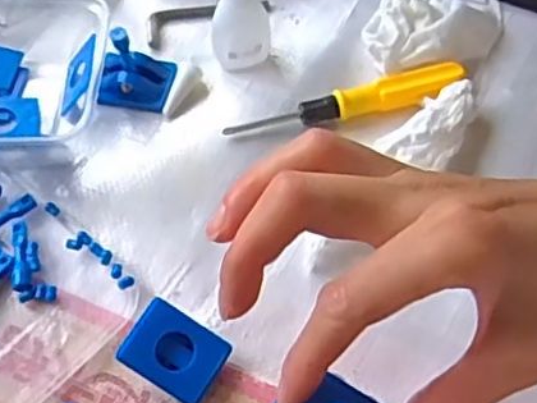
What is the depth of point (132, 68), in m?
0.430
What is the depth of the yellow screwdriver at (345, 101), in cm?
44.4
